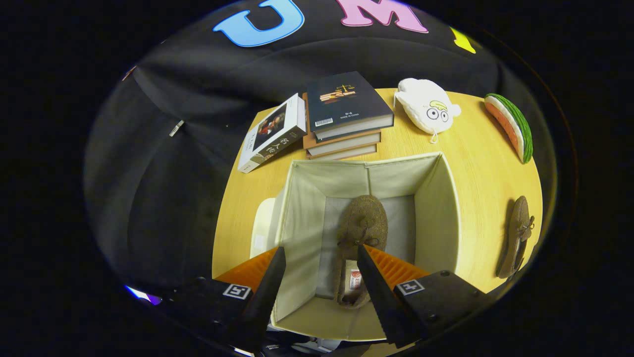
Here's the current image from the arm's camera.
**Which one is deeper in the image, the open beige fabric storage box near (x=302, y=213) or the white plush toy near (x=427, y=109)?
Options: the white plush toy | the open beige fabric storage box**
the white plush toy

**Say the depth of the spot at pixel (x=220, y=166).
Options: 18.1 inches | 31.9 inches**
31.9 inches

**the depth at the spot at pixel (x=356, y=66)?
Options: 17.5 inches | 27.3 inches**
17.5 inches

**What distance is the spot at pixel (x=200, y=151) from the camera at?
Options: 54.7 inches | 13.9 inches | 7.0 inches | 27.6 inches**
27.6 inches

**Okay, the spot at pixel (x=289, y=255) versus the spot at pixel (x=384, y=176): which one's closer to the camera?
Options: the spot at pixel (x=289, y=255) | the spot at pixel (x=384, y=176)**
the spot at pixel (x=289, y=255)

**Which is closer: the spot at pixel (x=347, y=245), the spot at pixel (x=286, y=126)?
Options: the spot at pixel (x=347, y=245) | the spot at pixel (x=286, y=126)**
the spot at pixel (x=347, y=245)

